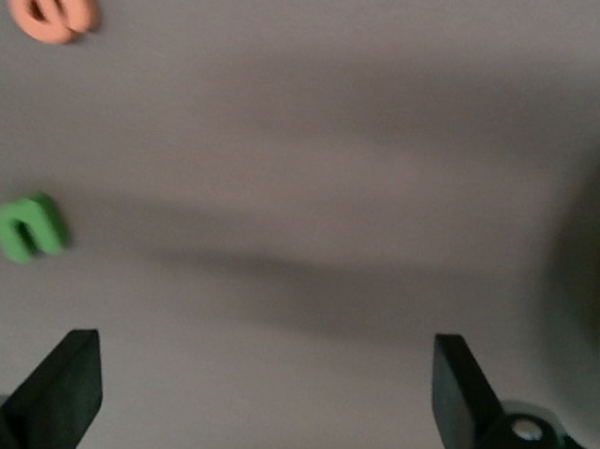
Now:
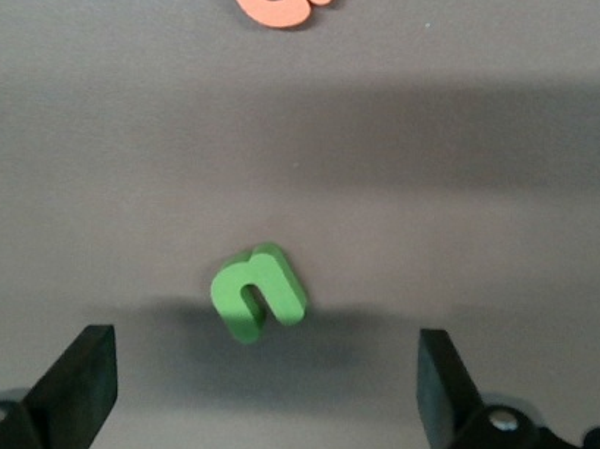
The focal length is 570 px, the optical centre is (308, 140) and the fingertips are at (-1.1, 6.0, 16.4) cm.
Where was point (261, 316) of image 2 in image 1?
[29, 244]
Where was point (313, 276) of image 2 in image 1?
[73, 221]
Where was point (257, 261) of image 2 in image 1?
[27, 206]
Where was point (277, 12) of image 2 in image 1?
[45, 31]
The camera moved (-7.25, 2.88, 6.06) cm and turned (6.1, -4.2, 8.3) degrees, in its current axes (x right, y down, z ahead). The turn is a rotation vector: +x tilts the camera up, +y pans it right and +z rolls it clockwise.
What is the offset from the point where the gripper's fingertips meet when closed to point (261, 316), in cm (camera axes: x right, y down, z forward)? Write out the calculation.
Match in image 1: (29, 244)
Lens distortion: small
Without the rotation = (29, 244) rotated by (-6.1, 4.2, -8.3) degrees = (94, 340)
Shift in x = 94 - 261 = -167 px
Pixels from centre = 94 - 308 = -214 px
Depth = (focal length * move right - pixels from centre * move ahead) / shift = (570 * (-7.25) - (-214) * 6.06) / (-167) = (-4132.5 - (-1296.84)) / (-167) = -2835.66 / (-167) = 17.0 cm
Right of the camera = (x - centre x) * depth / focal length = (261 - 308) * 17.0 / 570 = -1.4 cm
Down from the camera = (y - centre y) * depth / focal length = (316 - 140) * 17.0 / 570 = 5.2 cm
From the fingertips = (right, down, depth) - fingertips = (-1.4, 5.2, 17.0) - (-1.1, 6.0, 16.4) = (-0.3, -0.8, 0.6) cm
Would closing now pinch that exact spot? maybe
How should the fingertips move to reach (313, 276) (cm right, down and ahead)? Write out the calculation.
Match in image 1: (73, 221)
Lens distortion: small
Without the rotation = (73, 221) rotated by (-6.1, 4.2, -8.3) degrees = (134, 311)
Shift in x = 134 - 313 = -179 px
Pixels from centre = 134 - 308 = -174 px
Depth = (focal length * move right - pixels from centre * move ahead) / shift = (570 * (-7.25) - (-174) * 6.06) / (-179) = (-4132.5 - (-1054.44)) / (-179) = -3078.06 / (-179) = 17.2 cm
Right of the camera = (x - centre x) * depth / focal length = (313 - 308) * 17.2 / 570 = 0.2 cm
Down from the camera = (y - centre y) * depth / focal length = (276 - 140) * 17.2 / 570 = 4.1 cm
From the fingertips = (right, down, depth) - fingertips = (0.2, 4.1, 17.2) - (-1.1, 6.0, 16.4) = (1.3, -1.9, 0.8) cm
Would closing now pinch that exact spot? maybe
